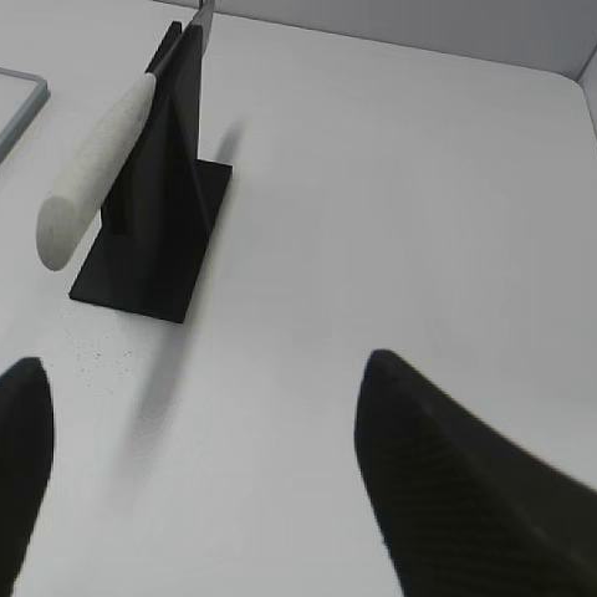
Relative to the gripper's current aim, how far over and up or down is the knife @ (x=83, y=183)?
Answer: left by 5 cm / up by 0 cm
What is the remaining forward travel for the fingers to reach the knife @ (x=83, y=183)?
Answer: 16 cm
